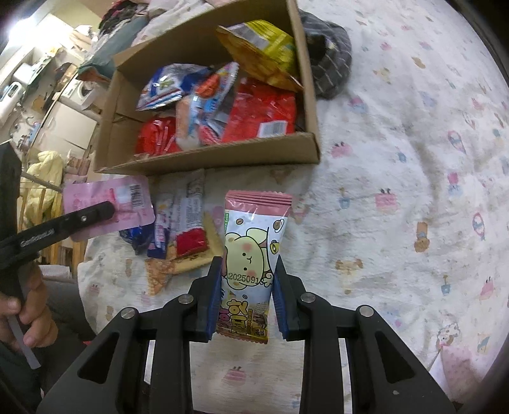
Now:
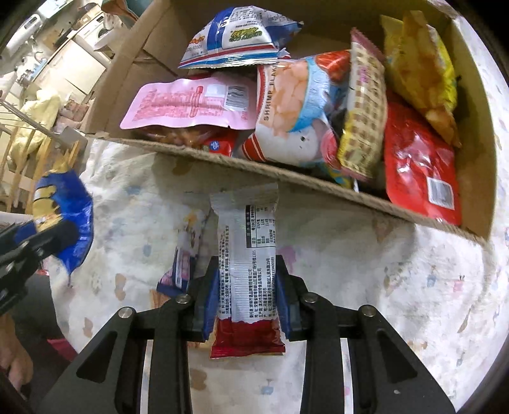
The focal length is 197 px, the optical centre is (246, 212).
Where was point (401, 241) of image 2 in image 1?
[301, 177]
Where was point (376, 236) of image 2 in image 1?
[275, 180]
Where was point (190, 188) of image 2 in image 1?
[161, 190]
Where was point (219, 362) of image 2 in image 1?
hidden
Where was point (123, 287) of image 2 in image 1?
[129, 268]
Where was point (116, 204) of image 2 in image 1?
hidden
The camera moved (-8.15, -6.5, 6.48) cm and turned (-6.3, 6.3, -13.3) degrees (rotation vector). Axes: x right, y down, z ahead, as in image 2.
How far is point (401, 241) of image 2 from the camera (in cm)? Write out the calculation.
Same point in image 1: (301, 177)
Lens distortion: too large to triangulate
Depth ≈ 11.7 cm
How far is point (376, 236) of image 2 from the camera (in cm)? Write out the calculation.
Same point in image 1: (275, 180)
Lens distortion: too large to triangulate
Depth ≈ 12.4 cm
